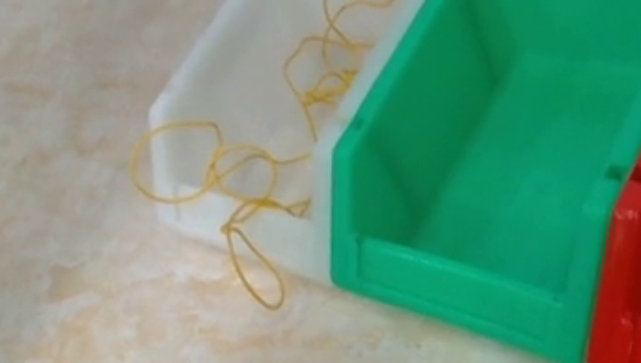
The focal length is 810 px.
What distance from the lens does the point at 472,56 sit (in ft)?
1.36

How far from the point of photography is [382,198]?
375 mm

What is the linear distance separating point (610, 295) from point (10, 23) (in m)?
0.60

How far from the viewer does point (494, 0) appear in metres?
0.42

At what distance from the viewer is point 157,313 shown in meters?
0.45

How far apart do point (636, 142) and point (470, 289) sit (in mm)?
84

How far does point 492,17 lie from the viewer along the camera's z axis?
41.9 centimetres

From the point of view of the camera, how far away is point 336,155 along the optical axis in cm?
35.6

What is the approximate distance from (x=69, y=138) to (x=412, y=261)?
330 mm

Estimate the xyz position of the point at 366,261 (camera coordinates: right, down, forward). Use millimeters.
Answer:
(20, 37, 362)

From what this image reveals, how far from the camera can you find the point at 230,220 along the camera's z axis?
405mm

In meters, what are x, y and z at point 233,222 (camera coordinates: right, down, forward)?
(-0.044, 0.021, 0.402)

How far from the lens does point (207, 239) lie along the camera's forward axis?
427mm

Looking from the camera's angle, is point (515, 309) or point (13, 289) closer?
point (515, 309)

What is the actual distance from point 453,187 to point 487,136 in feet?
0.11

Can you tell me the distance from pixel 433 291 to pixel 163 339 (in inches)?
6.60

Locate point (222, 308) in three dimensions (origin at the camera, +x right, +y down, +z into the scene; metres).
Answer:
(-0.053, 0.069, 0.432)

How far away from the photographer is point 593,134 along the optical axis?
1.324ft
